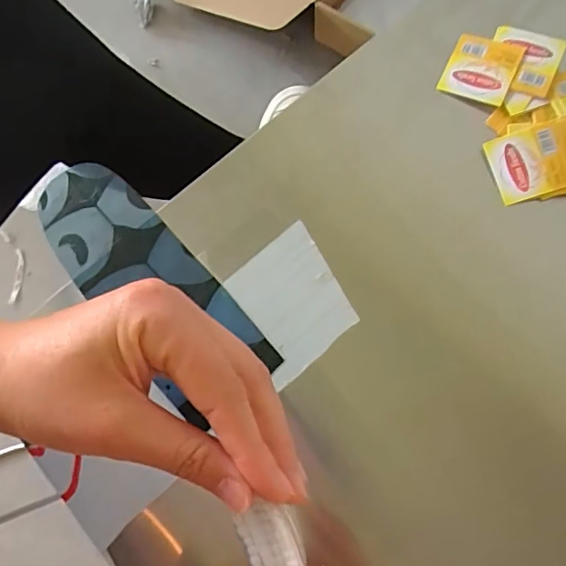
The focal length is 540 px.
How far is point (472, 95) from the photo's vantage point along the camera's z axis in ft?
1.06

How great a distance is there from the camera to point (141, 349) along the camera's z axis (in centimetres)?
19.5

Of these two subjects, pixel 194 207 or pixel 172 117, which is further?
pixel 172 117

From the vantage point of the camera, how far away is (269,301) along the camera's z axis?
302 mm

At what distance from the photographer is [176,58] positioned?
874 millimetres

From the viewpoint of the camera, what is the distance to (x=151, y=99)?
1.555 ft

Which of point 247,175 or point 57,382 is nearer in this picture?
point 57,382

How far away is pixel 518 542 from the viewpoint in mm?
589

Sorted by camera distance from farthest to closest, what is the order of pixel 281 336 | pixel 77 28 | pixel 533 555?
1. pixel 533 555
2. pixel 77 28
3. pixel 281 336

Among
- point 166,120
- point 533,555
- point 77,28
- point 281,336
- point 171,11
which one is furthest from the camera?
point 171,11

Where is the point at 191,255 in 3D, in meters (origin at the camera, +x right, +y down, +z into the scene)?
(-0.053, -0.016, 0.310)

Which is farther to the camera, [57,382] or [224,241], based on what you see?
[224,241]

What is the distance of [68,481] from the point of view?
285mm

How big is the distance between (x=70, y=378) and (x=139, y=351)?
1.01 inches

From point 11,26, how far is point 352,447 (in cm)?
56.3

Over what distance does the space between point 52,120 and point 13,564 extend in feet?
1.95

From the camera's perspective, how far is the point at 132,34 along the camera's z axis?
0.87m

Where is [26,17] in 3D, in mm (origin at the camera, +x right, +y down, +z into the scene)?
(-180, -185, 376)

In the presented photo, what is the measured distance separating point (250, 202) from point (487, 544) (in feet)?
1.68

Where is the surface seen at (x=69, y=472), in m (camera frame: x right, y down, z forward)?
(-0.113, 0.101, 0.286)

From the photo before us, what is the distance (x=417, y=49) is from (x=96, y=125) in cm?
26.3

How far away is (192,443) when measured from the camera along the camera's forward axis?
0.648 ft

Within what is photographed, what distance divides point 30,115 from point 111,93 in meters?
0.07
